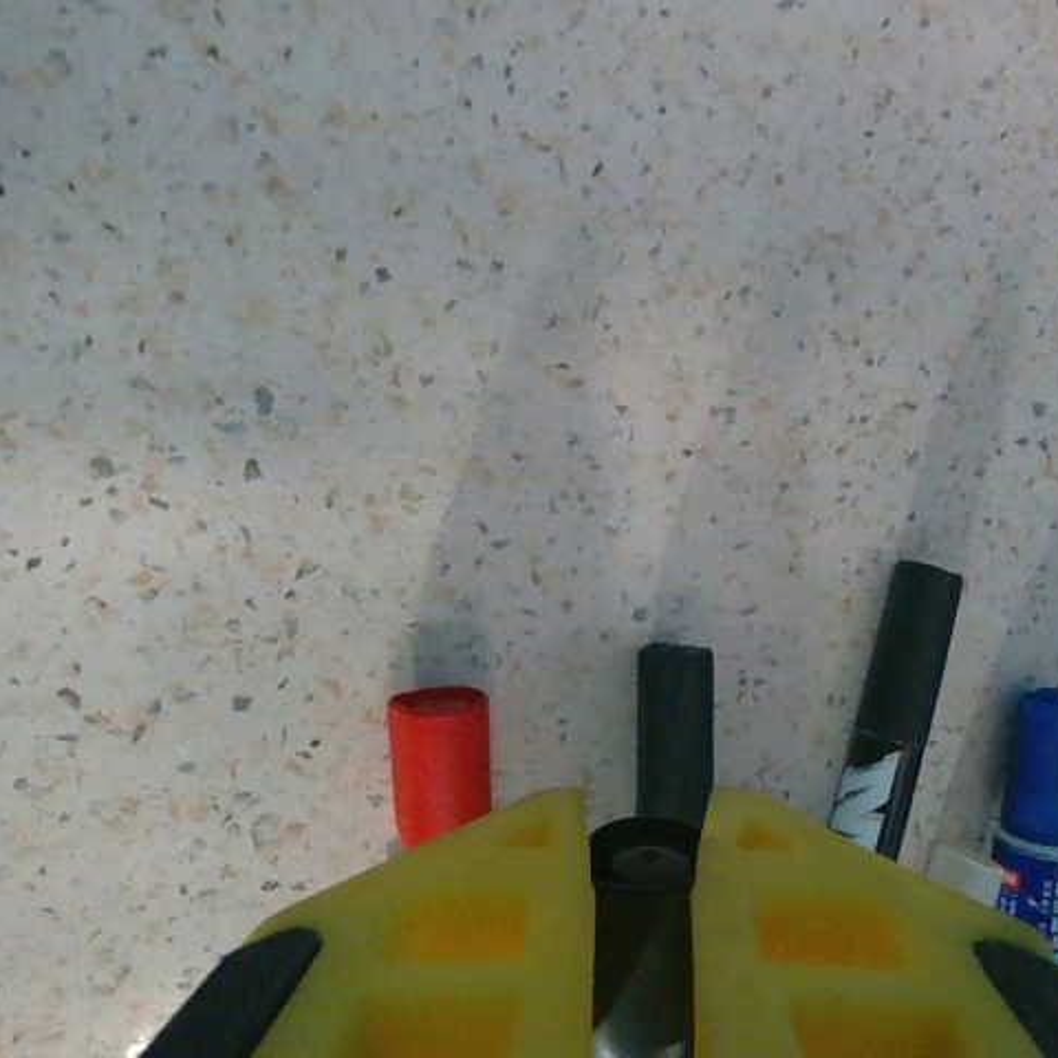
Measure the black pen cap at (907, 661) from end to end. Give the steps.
Physical span ≈ 3.8 cm
Opposite edges: (890, 738), (931, 564)
Apparent span = sqrt((931 - 890)^2 + (738 - 564)^2) = 179 px
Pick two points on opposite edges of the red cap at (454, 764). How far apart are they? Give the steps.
Physical span ≈ 1.6 cm
Opposite edges: (394, 769), (488, 762)
Apparent span = sqrt((488 - 394)^2 + (769 - 762)^2) = 94 px
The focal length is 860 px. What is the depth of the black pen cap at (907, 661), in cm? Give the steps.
Distance from the camera = focal length * physical span / apparent span = 860 * 3.8 / 179 = 18.3 cm
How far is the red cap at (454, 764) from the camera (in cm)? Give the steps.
Distance from the camera = focal length * physical span / apparent span = 860 * 1.6 / 94 = 14.6 cm
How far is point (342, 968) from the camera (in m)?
0.06
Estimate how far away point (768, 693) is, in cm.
18.3
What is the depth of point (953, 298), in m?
0.19
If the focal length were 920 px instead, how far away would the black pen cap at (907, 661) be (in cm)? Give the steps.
Distance from the camera = focal length * physical span / apparent span = 920 * 3.8 / 179 = 19.5 cm
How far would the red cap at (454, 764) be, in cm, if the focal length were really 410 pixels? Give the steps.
Distance from the camera = focal length * physical span / apparent span = 410 * 1.6 / 94 = 7.0 cm
